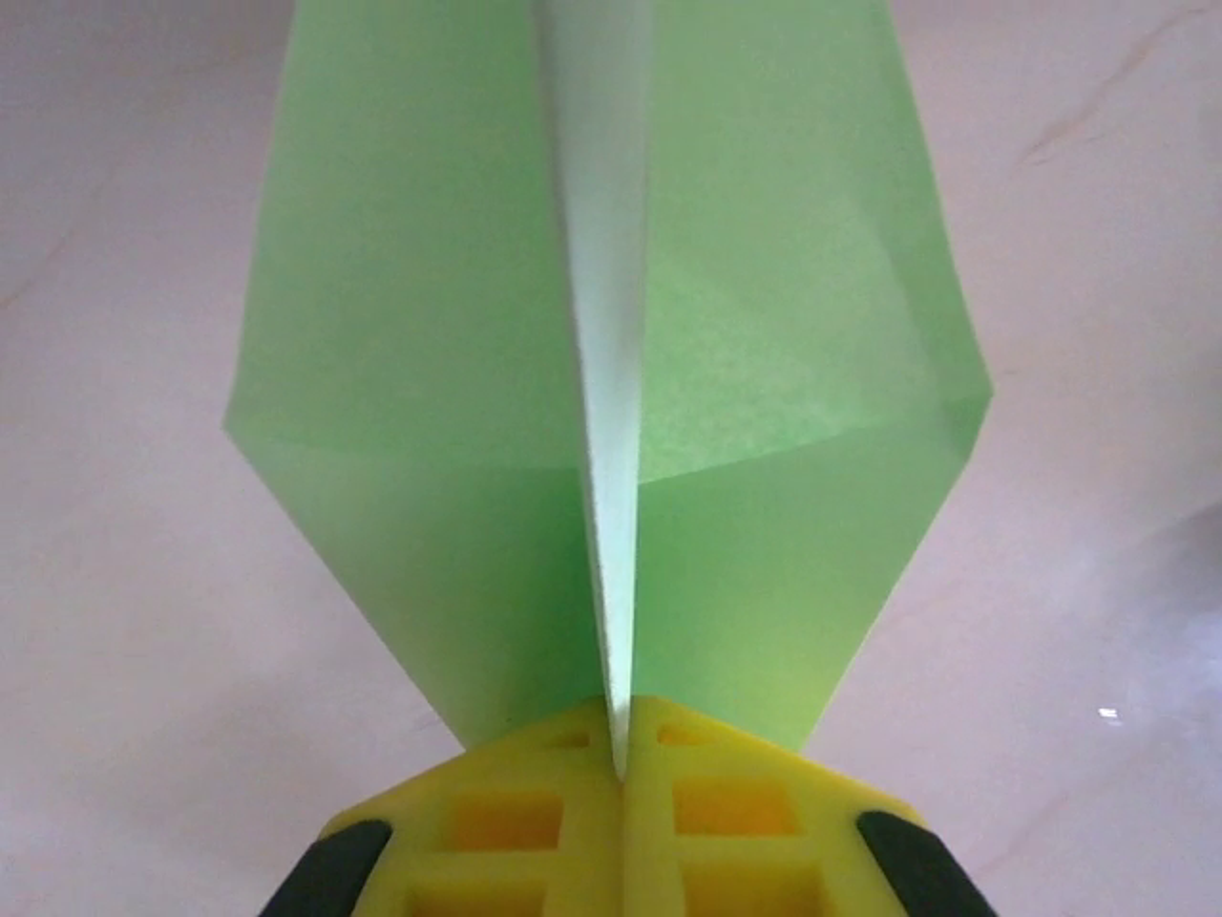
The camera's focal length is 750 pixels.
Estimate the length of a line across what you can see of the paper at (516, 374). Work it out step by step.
True size ≈ 12.6 cm
Opposite edges: (239, 374), (986, 374)
Apparent size = 986 - 239 = 747 px
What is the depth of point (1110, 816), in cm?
16.7
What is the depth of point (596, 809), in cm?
6.6
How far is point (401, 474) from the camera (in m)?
0.112
